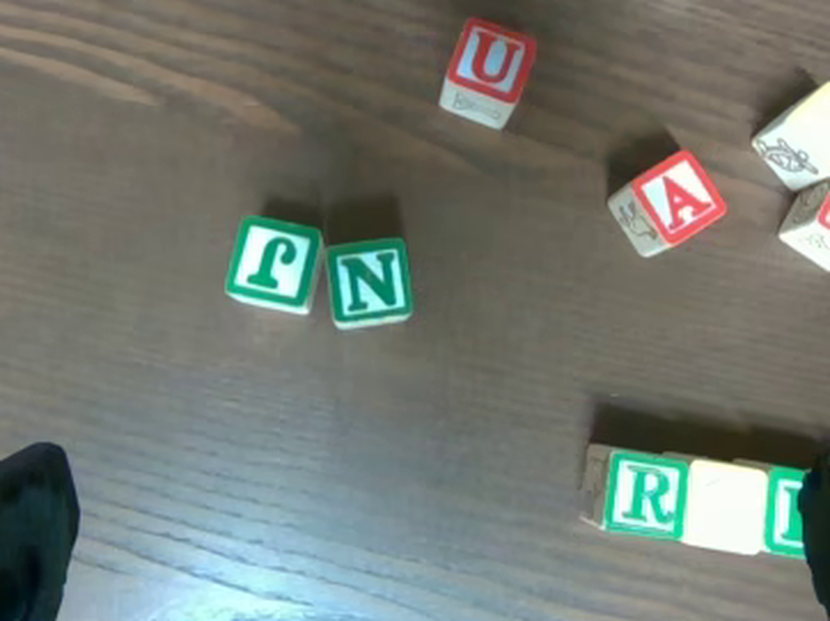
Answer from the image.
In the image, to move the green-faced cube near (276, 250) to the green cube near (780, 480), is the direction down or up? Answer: down
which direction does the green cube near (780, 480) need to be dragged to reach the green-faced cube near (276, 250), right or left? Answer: left
